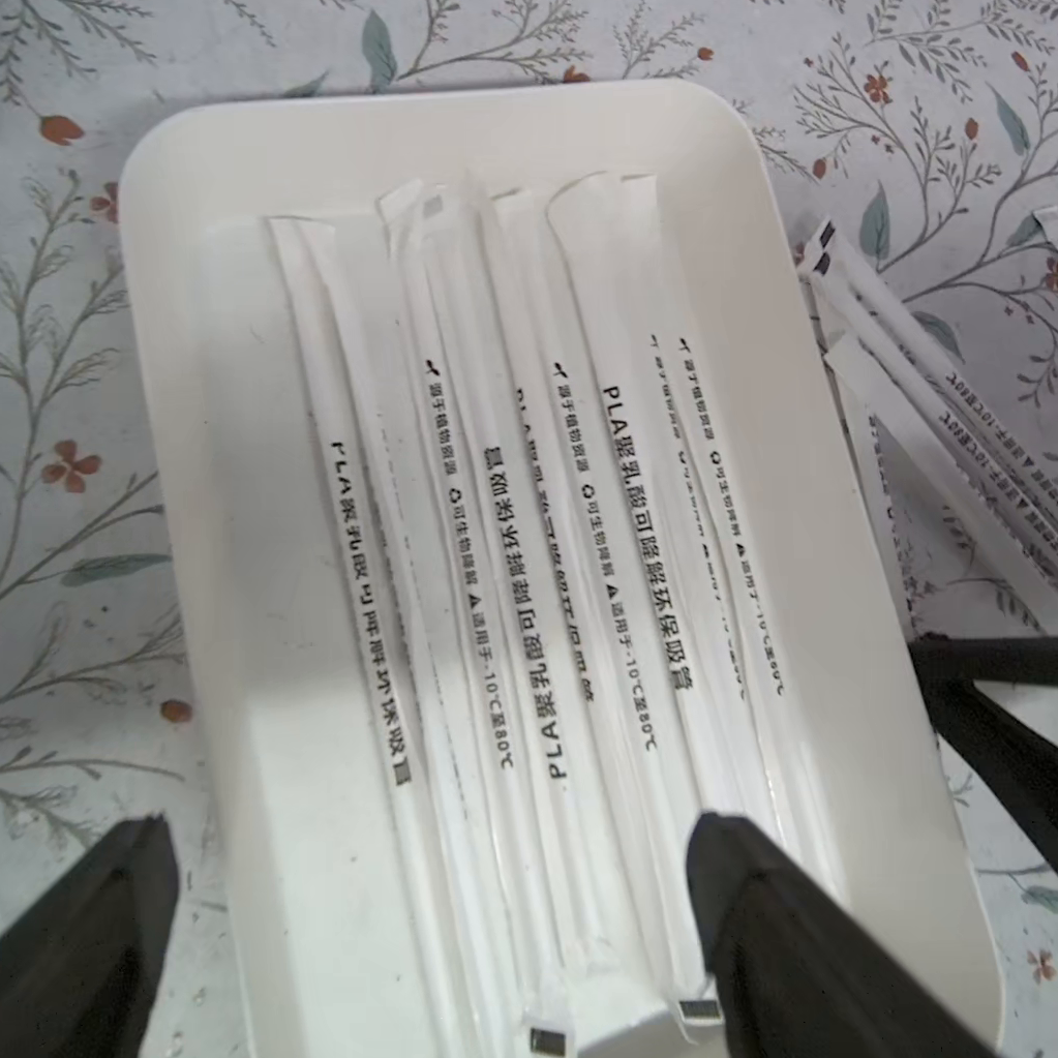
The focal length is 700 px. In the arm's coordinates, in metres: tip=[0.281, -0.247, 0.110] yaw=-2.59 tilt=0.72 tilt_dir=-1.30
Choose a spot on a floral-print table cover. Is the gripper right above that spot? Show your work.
Floral-print table cover: pixel (985, 35)
Where the gripper would land: (371, 745)
Error right in the picture: about 0.270 m
Error up in the picture: about 0.266 m
Picture right, in the arm's axes = (cos(yaw), sin(yaw)) = (cos(-2.59), sin(-2.59)) = (-0.852, -0.524)
Picture up, in the arm's axes = (-sin(yaw), cos(yaw)) = (0.524, -0.852)
Move = error right * picture right + error up * picture up = 0.270 * (-0.852, -0.524) + 0.266 * (0.524, -0.852) = (-0.091, -0.368) m
New position = tip + move = (0.281, -0.247) + (-0.091, -0.368) = (0.190, -0.615) m
Length of the move = sqrt((-0.091)^2 + (-0.368)^2) = 0.379 m
Lined up (within 0.02 m)? 0.379 >= 0.02, so no
